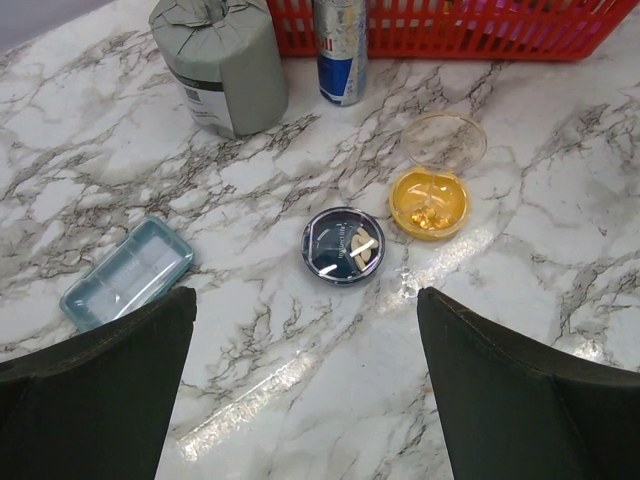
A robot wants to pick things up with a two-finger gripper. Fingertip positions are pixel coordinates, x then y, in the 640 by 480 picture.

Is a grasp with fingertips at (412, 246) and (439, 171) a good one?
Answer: Yes

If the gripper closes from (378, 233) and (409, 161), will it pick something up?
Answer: No

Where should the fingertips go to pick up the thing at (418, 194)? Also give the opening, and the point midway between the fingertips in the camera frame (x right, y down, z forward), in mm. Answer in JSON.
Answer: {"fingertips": [[382, 191], [472, 224]], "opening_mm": 90, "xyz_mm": [100, -36, 377]}

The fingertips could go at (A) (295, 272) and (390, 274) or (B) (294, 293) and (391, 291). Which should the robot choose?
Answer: A

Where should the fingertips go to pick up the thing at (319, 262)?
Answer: [[294, 250], [391, 247]]

